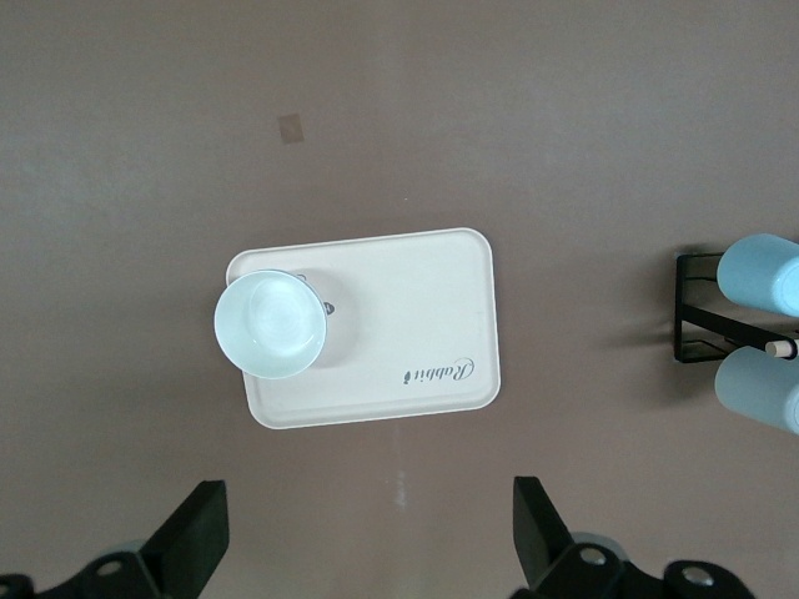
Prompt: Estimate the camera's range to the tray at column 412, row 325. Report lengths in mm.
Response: Estimated at 577 mm.

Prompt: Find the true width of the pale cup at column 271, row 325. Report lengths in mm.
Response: Around 119 mm across.

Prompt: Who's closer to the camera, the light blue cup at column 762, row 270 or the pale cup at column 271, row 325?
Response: I'd say the light blue cup.

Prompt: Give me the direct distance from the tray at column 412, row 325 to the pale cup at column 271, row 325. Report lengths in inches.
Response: About 6.4 in.

